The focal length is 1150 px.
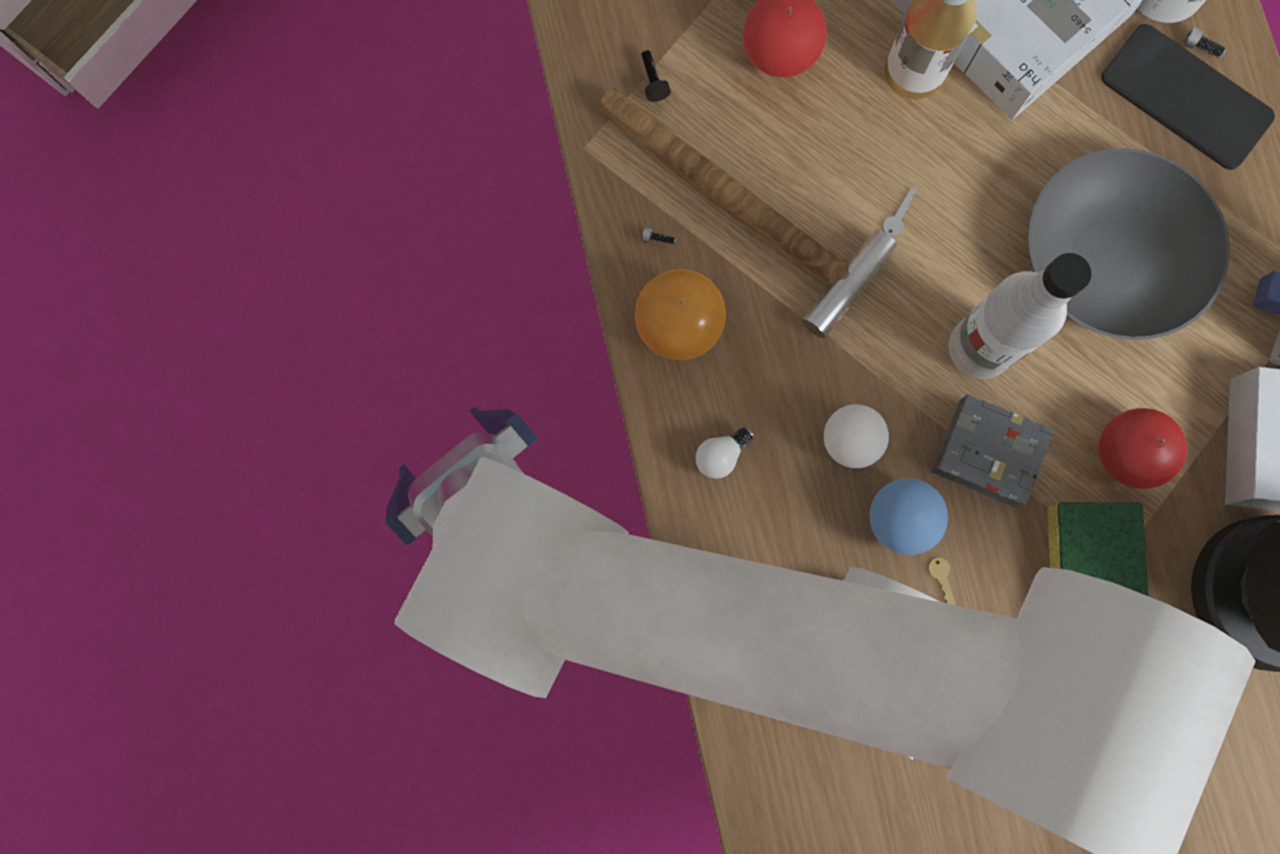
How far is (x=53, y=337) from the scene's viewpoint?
1.909 meters

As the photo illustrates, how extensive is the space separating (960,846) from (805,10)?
753 millimetres

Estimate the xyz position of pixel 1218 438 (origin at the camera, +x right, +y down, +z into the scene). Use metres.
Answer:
(0.527, 0.010, 1.049)

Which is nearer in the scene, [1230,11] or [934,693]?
[934,693]

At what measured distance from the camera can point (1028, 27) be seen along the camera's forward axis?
105.5 cm

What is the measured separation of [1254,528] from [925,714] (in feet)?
2.034

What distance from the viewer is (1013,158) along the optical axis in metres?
1.096

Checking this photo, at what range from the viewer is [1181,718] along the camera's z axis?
48.5 cm

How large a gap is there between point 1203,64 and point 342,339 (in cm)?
132.3

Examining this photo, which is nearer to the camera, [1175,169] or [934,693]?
[934,693]

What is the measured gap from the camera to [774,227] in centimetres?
106.1

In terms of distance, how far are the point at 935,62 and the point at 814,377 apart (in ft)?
0.990

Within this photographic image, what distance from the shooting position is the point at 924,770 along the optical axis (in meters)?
1.002

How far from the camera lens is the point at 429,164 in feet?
6.411

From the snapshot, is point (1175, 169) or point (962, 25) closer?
point (962, 25)

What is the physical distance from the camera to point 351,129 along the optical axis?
1966 millimetres

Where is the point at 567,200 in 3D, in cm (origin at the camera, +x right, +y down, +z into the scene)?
(-12.2, -38.2, 194.1)

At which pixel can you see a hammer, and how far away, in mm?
[761, 216], 1062 mm

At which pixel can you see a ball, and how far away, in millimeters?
[908,516], 974 millimeters
